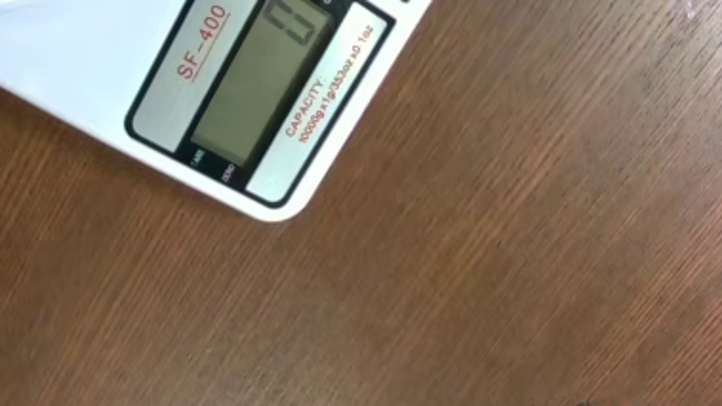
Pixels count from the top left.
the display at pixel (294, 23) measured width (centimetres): 1.8
